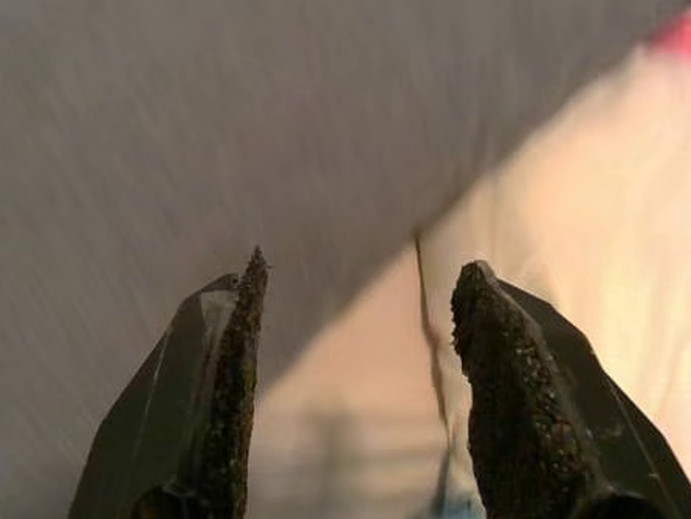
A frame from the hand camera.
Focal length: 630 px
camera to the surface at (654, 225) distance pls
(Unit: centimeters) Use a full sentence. From the lens, the surface at (654, 225) is about 30.2 cm away.
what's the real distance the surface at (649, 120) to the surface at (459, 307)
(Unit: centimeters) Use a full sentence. A straight line from the surface at (649, 120) to the surface at (459, 307) would be 26.6 cm long.
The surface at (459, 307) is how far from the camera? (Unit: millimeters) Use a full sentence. Looking through the camera, the surface at (459, 307) is about 116 mm away.
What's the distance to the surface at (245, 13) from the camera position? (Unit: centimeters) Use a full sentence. The camera is separated from the surface at (245, 13) by 24.1 cm.
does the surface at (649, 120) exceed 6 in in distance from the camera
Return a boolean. true
